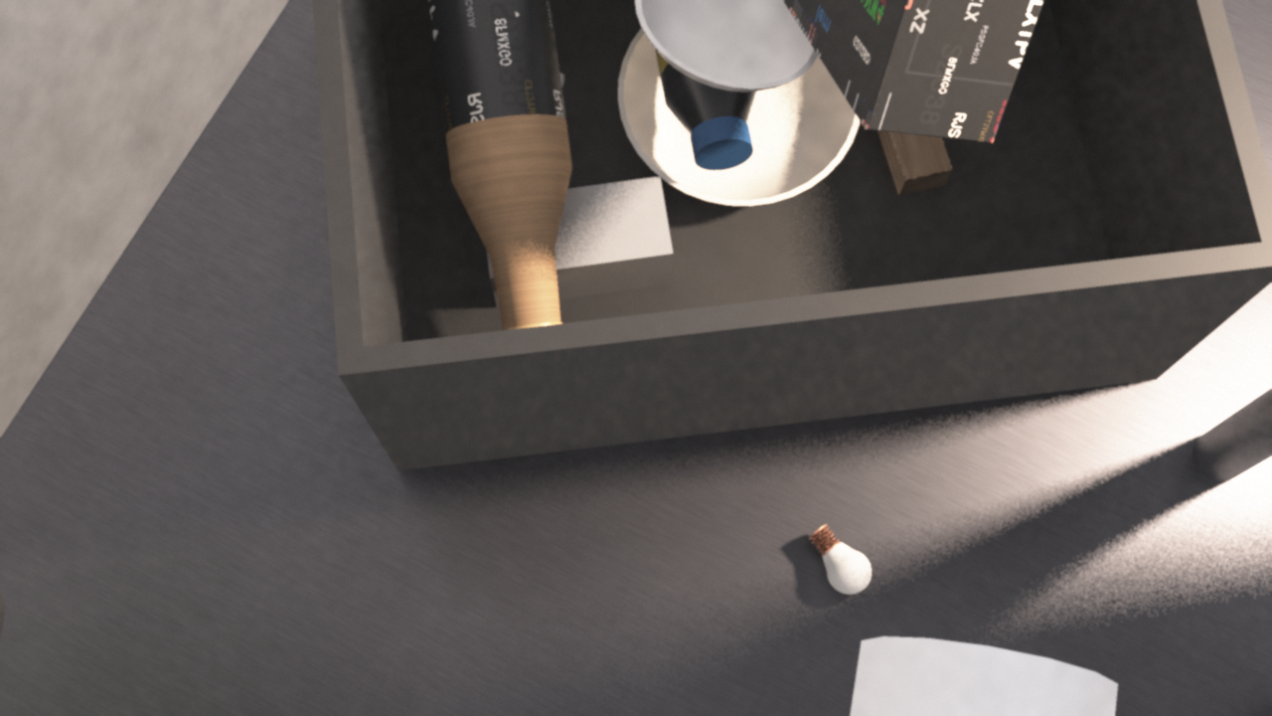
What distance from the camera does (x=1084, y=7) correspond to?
803mm

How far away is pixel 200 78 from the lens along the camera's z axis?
1.34m

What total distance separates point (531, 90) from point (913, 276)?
0.23 metres

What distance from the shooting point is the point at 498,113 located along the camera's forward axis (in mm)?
716

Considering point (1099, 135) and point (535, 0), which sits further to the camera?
point (1099, 135)

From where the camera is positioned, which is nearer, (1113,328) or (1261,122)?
(1113,328)

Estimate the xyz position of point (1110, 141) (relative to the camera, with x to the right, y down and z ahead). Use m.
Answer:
(0.249, -0.113, 0.789)

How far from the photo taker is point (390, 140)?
2.700 feet

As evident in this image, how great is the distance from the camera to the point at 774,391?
2.361ft

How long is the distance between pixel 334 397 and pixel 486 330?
0.09 metres

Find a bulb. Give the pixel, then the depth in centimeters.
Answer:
(842, 563), 74.1 centimeters

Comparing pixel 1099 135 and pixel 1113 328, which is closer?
pixel 1113 328

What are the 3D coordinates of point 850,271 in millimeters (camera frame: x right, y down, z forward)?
(115, -46, 806)

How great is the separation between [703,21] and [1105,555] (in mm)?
337

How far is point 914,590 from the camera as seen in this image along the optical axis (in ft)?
2.49

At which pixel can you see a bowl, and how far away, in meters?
(728,41), 0.741 meters

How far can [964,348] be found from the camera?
2.265ft

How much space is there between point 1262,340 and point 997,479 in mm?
165

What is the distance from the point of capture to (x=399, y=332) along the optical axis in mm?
760
